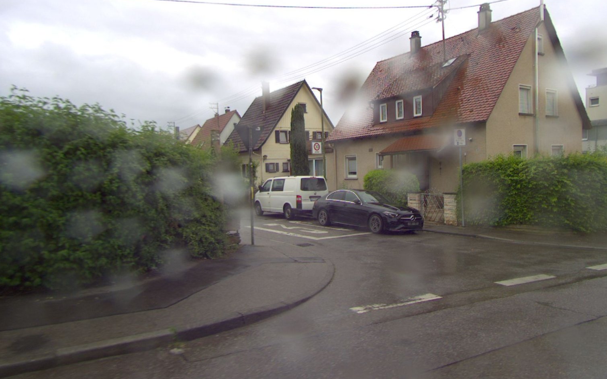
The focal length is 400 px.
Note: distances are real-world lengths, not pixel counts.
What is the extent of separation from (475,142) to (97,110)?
51.2 ft

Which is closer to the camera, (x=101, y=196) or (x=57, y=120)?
(x=57, y=120)

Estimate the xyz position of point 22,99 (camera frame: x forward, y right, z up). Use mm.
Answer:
(4481, -3297, 1014)

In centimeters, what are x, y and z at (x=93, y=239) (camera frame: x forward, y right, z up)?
(490, -265, -61)

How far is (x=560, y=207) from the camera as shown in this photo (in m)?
12.7

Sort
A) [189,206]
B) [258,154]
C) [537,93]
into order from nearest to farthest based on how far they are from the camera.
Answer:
[189,206], [537,93], [258,154]

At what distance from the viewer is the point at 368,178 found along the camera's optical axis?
718 inches

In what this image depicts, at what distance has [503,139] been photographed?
17589 mm

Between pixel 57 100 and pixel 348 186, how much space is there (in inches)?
662

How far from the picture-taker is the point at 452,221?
14.7m

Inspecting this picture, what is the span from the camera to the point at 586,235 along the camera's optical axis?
40.1ft

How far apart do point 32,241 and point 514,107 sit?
1882 cm

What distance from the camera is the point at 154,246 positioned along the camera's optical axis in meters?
6.15

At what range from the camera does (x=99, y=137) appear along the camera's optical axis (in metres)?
4.80

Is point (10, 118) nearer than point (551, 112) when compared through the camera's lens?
Yes

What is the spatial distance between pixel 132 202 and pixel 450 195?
12.1 m

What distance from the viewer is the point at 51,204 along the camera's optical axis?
4.53m

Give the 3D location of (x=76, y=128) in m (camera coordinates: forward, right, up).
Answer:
(4.66, -2.74, 0.71)

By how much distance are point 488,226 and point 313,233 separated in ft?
19.5

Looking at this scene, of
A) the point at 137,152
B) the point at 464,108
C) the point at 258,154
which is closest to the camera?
the point at 137,152

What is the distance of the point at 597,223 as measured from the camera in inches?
532

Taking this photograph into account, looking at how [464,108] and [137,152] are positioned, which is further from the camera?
[464,108]

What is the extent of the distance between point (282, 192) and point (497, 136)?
9605 millimetres
